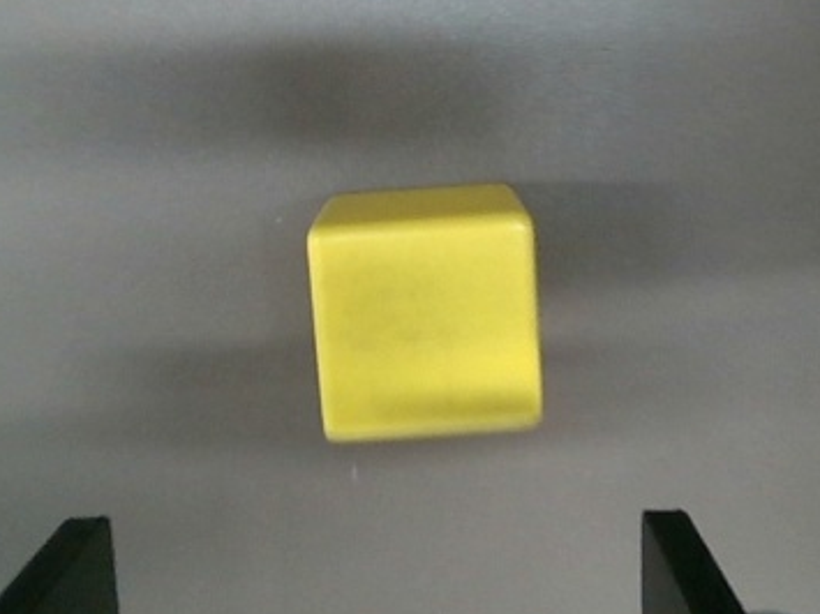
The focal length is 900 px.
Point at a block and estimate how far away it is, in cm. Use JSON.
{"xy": [423, 315], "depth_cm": 20.1}
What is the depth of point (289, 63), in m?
0.24
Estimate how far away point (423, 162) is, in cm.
24.3
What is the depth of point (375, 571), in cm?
25.9
